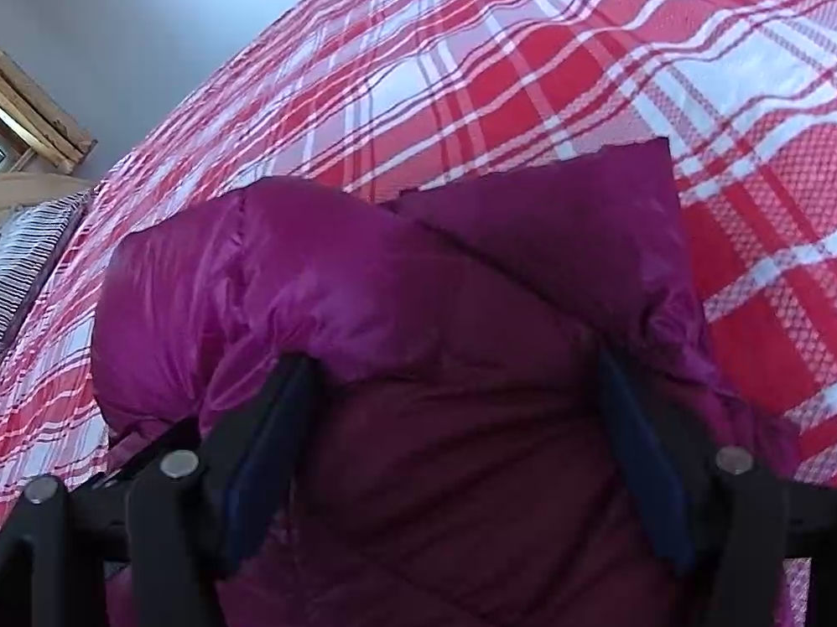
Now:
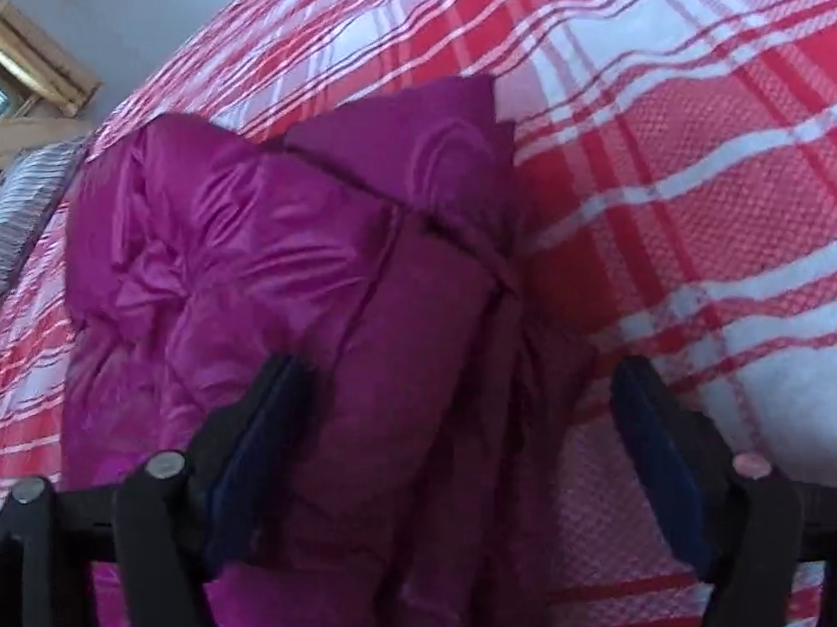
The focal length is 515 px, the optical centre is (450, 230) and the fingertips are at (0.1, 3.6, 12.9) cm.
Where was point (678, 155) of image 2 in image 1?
out of view
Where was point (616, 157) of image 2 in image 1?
[772, 212]
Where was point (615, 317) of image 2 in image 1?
[815, 389]
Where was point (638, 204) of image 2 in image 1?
[814, 264]
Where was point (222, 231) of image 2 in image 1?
[343, 328]
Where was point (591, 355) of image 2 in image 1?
[796, 436]
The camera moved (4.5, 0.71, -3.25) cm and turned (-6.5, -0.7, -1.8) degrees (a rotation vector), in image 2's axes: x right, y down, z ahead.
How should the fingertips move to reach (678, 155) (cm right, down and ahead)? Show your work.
Same point in image 1: out of view, so can't triangulate
Depth ≈ 14.9 cm
Right of the camera ≈ 7.2 cm
Down from the camera ≈ -2.3 cm
From the fingertips = (right, down, depth) − fingertips = (7.2, -2.3, 14.9) − (0.1, 3.6, 12.9) = (7.1, -5.9, 2.0) cm
Would the fingertips close on that exact spot? no
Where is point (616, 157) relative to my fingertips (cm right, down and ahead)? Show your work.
Same point in image 1: (772, 212)
Lens distortion: too large to triangulate
Depth ≈ 16.4 cm
Right of the camera ≈ 5.5 cm
Down from the camera ≈ -2.4 cm
From the fingertips = (right, down, depth) − fingertips = (5.5, -2.4, 16.4) − (0.1, 3.6, 12.9) = (5.4, -6.0, 3.5) cm
Would the fingertips close on that exact spot? no
